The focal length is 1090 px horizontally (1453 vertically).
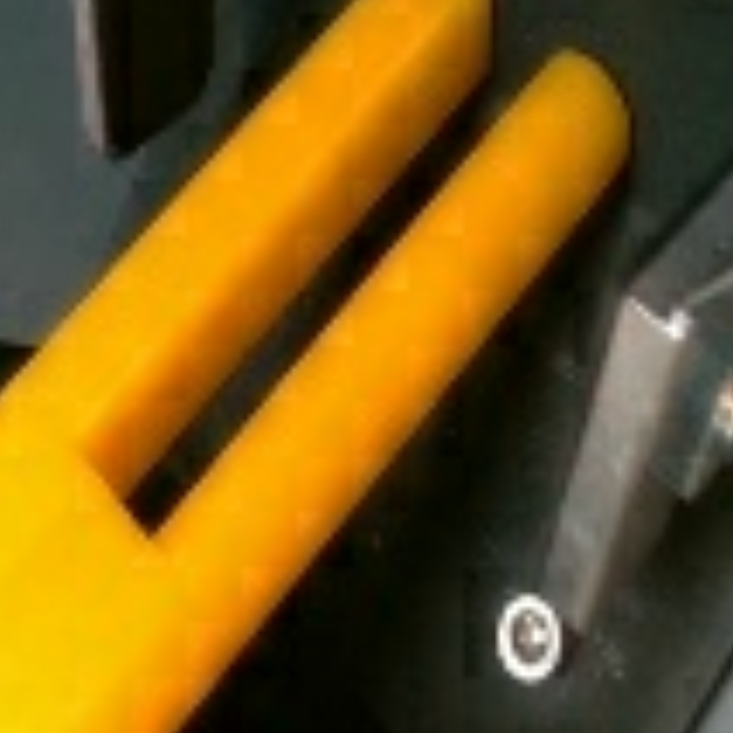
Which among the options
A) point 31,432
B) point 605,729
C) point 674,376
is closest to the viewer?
point 674,376

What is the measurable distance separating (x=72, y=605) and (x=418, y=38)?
7.5cm

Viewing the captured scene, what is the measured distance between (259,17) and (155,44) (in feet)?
0.078

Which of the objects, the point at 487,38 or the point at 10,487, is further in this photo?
the point at 487,38

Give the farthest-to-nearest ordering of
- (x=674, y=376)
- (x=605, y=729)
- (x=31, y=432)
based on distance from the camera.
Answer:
(x=605, y=729)
(x=31, y=432)
(x=674, y=376)

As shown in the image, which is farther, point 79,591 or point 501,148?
point 501,148

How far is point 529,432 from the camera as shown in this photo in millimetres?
163

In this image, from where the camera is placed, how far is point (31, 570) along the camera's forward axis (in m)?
0.124

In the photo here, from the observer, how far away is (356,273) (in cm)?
17.8

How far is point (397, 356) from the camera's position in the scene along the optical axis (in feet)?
0.445

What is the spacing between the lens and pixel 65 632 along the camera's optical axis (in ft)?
0.396

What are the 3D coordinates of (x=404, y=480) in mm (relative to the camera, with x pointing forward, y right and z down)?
(171, 6, 14)

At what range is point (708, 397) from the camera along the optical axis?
0.373ft

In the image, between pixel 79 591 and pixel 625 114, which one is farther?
pixel 625 114

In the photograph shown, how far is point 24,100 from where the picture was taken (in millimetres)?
225

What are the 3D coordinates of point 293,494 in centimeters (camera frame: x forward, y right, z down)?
(12.9, -0.9, 1.2)

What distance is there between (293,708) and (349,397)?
4.3 cm

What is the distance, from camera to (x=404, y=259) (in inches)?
5.53

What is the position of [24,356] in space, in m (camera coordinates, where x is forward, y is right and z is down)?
(0.191, -0.061, -0.001)

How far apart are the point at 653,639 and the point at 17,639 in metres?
0.086

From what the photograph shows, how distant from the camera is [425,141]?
16.0cm

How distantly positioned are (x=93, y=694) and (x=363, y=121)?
68 mm
